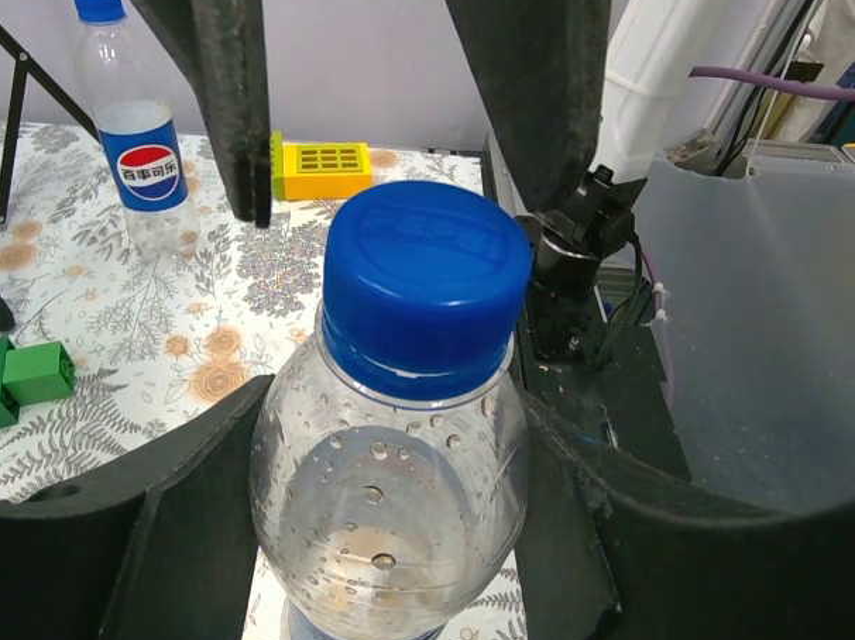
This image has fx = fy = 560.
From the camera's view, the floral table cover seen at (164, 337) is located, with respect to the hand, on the left.
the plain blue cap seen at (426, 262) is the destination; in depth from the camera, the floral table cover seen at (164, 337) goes closer
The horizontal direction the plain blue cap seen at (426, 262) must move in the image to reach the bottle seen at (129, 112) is left.
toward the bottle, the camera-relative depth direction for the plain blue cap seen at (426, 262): farther
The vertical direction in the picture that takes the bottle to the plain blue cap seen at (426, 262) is down.
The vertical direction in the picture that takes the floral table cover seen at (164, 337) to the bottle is up.
